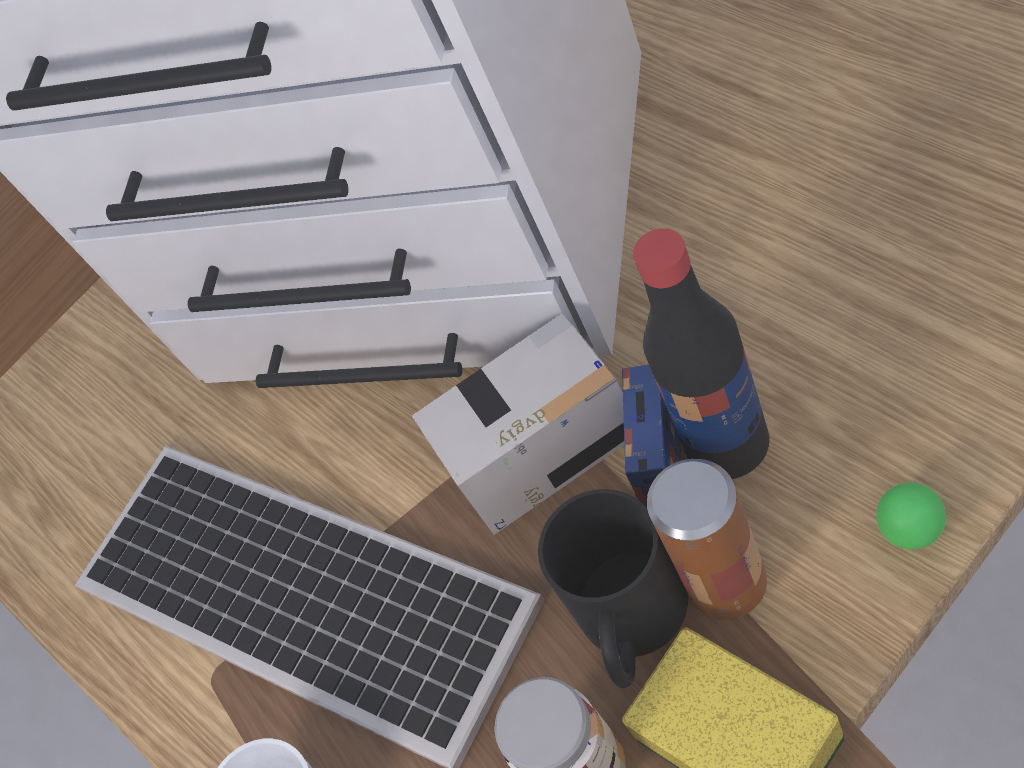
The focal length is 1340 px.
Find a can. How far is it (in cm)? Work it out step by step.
Location: (708, 538)
Endpoints: (670, 558), (747, 520)
Size in pixels = √((747 − 670)² + (558 − 520)²) = 86 px
Physical size ≈ 5.1 cm
Distance from the camera = focal length × physical size ÷ size in pixels = 1340 × 5.1 ÷ 86 = 79.5 cm
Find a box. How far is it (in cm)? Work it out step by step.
Location: (526, 423)
Endpoints: (452, 475), (607, 368)
Size in pixels = √((607 − 452)² + (475 − 368)²) = 188 px
Physical size ≈ 12.8 cm
Distance from the camera = focal length × physical size ÷ size in pixels = 1340 × 12.8 ÷ 188 = 91.2 cm
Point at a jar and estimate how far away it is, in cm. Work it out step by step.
Location: (554, 729)
Endpoints: (495, 722), (605, 722)
Size in pixels = 605 − 495 = 110 px
Physical size ≈ 6.6 cm
Distance from the camera = focal length × physical size ÷ size in pixels = 1340 × 6.6 ÷ 110 = 80.4 cm
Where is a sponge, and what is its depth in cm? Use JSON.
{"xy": [727, 713], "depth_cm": 80.5}
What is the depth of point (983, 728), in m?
1.596
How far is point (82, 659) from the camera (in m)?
1.019
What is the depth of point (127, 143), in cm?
84.5
